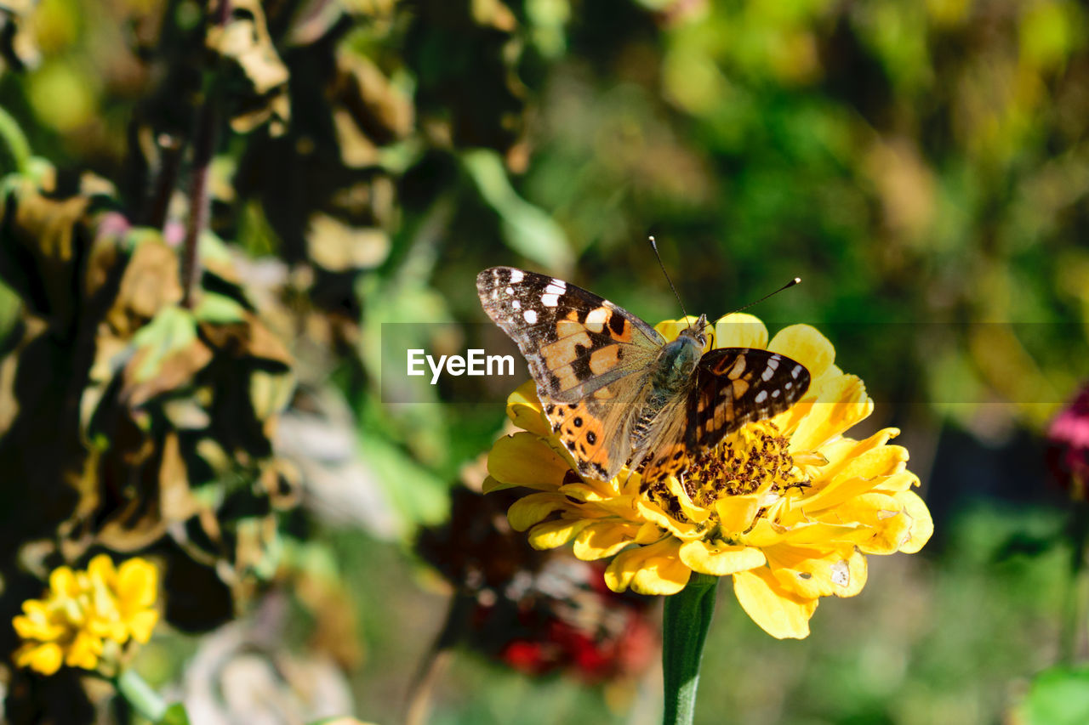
[request] How far are the green leaf near 518,214 and the red flower in background near 533,599 from each other?
[reply] 87 mm.
[request] Depth to the red flower in background near 533,599, please.
[reply] 259 mm.
[request] depth from camera for the green leaf near 518,214
[reply] 304 mm.
